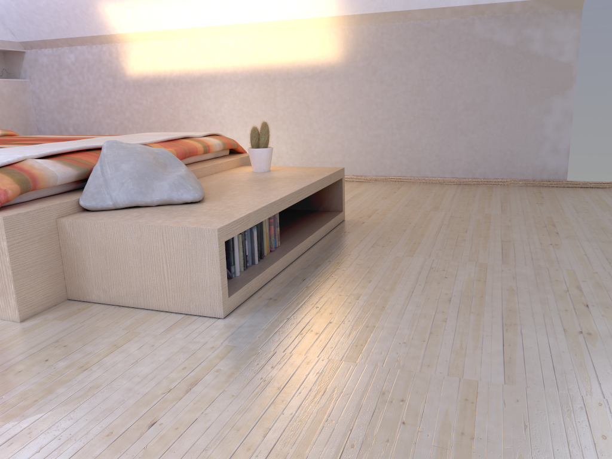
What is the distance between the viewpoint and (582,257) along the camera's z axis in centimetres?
228

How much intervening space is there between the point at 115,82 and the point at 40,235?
362 centimetres

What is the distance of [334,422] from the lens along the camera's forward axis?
117 cm

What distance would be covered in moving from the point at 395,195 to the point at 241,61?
1856mm

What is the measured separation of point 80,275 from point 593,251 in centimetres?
213

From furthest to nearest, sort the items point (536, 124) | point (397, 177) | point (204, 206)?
point (397, 177) → point (536, 124) → point (204, 206)

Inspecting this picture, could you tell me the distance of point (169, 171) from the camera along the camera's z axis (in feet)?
7.22

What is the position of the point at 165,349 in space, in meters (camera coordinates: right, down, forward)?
(-0.41, 0.35, 1.54)

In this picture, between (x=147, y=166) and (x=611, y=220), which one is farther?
(x=611, y=220)

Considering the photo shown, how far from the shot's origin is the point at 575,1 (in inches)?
142

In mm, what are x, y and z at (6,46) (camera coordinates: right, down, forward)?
(-2875, -1752, 5084)

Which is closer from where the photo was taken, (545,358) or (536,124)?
(545,358)

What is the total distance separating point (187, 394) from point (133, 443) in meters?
0.20

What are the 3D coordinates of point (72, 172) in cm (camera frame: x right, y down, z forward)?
(-90, -22, 204)

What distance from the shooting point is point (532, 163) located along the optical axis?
3.98 meters

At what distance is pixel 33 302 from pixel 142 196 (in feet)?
1.73

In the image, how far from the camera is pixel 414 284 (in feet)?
6.57

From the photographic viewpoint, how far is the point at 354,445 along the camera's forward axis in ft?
3.57

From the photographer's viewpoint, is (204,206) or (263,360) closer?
(263,360)

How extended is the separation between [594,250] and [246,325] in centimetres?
165

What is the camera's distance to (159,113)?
4948 millimetres

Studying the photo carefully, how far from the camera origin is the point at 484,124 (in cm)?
403

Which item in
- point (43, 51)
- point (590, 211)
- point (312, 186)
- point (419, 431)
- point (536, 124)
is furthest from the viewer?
point (43, 51)
